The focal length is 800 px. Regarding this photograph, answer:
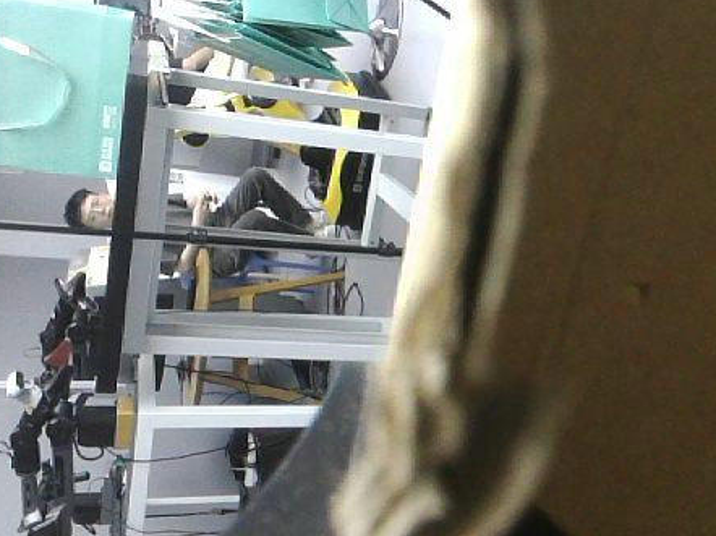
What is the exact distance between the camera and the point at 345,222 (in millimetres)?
3247

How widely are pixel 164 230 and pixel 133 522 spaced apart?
0.682 m

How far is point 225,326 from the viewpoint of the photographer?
7.085 feet

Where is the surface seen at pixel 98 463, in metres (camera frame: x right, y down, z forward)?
(-0.679, 0.511, 2.185)

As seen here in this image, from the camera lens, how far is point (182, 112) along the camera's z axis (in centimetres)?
173.7

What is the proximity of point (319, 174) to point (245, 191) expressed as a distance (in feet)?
1.218

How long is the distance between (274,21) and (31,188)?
3.507m

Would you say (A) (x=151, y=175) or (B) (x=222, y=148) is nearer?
(A) (x=151, y=175)

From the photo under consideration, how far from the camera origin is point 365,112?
2.985 metres

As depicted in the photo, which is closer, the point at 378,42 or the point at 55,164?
the point at 55,164

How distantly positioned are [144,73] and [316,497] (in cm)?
171.8

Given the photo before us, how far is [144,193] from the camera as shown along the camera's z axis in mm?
1763

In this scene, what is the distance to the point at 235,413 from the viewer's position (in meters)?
1.922

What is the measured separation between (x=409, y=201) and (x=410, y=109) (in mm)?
336

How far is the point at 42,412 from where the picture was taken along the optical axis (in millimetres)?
1839

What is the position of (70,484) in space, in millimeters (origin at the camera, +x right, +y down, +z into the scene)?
(-655, 493, 1912)

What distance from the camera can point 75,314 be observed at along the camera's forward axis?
225.4 centimetres

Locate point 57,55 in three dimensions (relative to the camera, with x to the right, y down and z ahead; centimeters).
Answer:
(-73.2, -52.0, 196.5)

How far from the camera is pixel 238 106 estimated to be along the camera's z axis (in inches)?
122.42

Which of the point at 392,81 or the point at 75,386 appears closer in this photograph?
the point at 75,386

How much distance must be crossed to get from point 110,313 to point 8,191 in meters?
3.561
